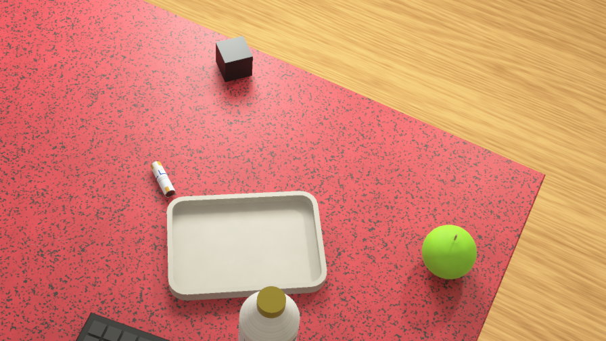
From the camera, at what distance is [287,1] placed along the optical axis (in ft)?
8.06

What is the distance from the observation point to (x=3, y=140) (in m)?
1.13

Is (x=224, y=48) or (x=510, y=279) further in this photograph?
(x=510, y=279)

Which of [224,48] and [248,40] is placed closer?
[224,48]

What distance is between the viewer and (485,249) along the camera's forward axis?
42.83 inches

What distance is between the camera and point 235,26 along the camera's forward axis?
2.39m

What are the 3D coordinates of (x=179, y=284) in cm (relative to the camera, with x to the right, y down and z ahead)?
(-14.8, 13.7, 102.3)

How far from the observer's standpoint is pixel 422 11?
8.123ft

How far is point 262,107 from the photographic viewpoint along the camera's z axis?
119.1 centimetres

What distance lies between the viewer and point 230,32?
237.2 cm

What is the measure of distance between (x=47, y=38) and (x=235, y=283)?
47.9cm

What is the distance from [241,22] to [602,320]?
1.23 m

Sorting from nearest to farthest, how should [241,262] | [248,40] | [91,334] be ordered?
[91,334] < [241,262] < [248,40]

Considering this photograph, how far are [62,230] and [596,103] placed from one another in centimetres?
169.6

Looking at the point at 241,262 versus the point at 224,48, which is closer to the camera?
the point at 241,262

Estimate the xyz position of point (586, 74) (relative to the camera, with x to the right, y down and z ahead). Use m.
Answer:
(0.793, -0.267, 2.384)

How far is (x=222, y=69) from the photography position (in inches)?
47.52

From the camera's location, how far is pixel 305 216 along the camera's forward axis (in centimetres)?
109.2

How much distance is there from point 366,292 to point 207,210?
8.90 inches

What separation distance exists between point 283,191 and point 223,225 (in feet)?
0.29

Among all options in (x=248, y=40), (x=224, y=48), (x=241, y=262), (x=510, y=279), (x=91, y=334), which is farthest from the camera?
(x=248, y=40)

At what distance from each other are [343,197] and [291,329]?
10.48 inches

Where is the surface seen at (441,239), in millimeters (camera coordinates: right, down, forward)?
(166, 83, 1022)
